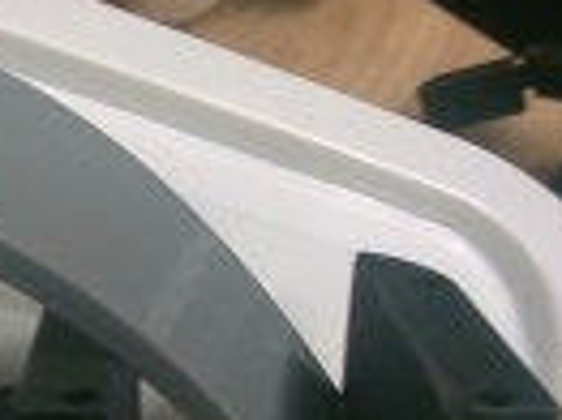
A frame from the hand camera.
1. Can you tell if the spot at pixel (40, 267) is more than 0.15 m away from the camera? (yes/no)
no
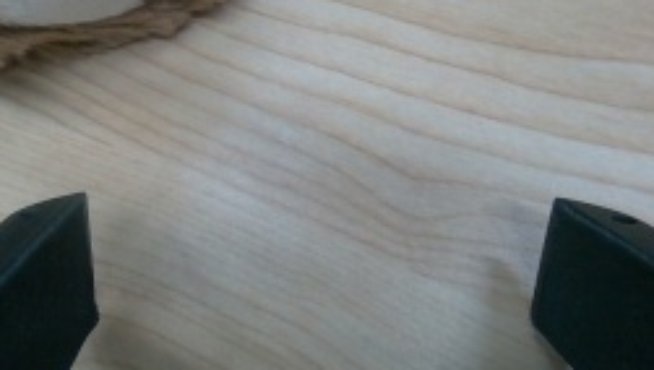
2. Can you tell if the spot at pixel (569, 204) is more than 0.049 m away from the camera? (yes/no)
yes
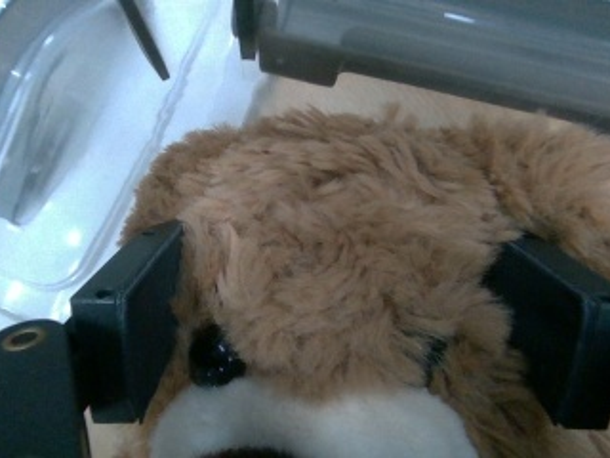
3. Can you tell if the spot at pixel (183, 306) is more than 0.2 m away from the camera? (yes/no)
no
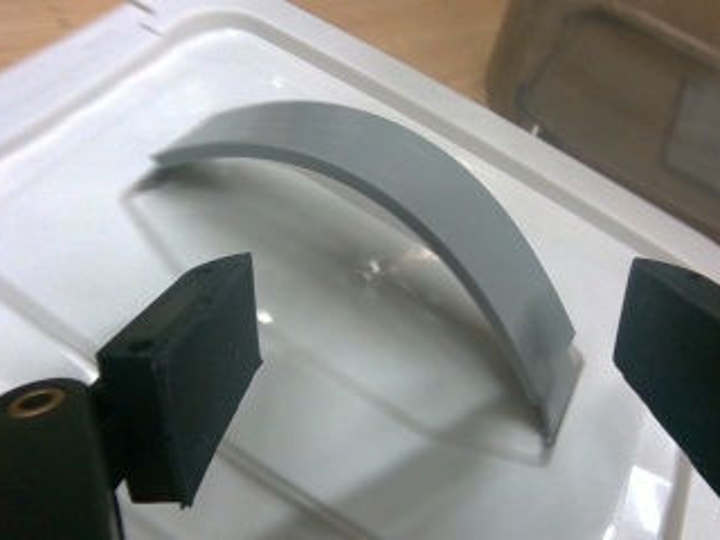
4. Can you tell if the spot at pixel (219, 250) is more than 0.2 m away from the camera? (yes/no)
no
